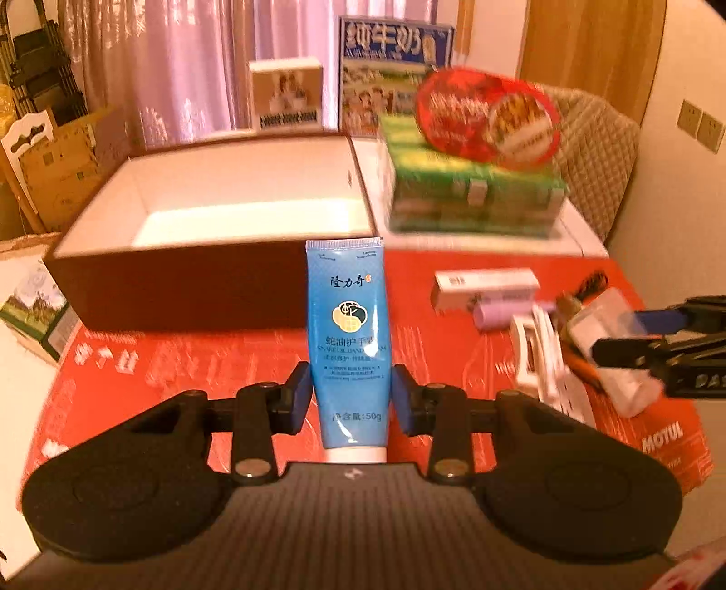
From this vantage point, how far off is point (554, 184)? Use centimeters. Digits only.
41.3
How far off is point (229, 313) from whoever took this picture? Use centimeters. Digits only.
31.7
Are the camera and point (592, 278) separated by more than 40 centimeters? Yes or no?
No.
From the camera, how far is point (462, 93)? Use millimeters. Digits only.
386
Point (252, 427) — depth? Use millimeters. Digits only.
76
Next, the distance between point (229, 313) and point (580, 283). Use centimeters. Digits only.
45.8
